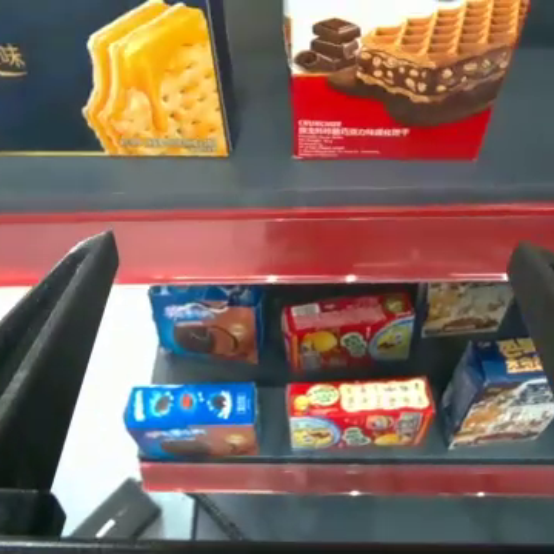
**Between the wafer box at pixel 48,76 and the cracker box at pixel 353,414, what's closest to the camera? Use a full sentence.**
Between the wafer box at pixel 48,76 and the cracker box at pixel 353,414, the lens is nearest to the wafer box.

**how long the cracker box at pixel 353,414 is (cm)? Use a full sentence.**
From one end to the other, the cracker box at pixel 353,414 is roughly 14.8 cm.

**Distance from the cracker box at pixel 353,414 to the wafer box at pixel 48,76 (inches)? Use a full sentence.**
As the crow flies, the wafer box at pixel 48,76 to the cracker box at pixel 353,414 is 16.2 in.

